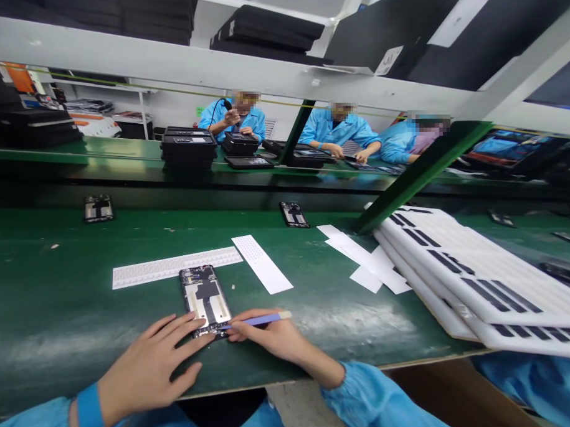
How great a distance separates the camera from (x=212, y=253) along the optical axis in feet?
1.475

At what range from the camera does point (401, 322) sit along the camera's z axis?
48.1cm

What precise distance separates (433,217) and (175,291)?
81.3 centimetres

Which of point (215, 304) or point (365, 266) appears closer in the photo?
point (215, 304)

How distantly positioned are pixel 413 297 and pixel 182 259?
0.537m

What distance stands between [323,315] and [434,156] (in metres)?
0.479

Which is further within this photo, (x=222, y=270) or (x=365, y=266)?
(x=365, y=266)

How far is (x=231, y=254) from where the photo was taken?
0.468 meters

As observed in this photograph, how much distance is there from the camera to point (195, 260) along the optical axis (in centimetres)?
41.7

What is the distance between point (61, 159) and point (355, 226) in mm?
1343

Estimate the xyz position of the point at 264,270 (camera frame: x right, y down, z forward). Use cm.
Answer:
(-4.8, 17.4, 45.9)

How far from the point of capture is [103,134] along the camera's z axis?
1034 mm

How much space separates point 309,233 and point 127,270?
50.1cm

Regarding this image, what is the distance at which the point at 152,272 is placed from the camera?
35.1cm

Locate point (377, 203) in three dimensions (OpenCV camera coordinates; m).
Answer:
(0.241, -0.036, 0.646)

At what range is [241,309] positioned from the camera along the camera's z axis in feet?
1.183

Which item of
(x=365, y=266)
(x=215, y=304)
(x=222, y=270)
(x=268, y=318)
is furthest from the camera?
(x=365, y=266)

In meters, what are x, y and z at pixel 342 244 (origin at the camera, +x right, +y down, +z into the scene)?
(0.153, 0.120, 0.642)

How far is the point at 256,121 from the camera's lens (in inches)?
52.71

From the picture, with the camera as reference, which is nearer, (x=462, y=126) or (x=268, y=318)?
(x=268, y=318)

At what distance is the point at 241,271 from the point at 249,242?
11.4cm

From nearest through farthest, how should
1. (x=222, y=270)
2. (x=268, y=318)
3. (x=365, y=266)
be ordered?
(x=268, y=318), (x=222, y=270), (x=365, y=266)

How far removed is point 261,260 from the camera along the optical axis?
18.94 inches
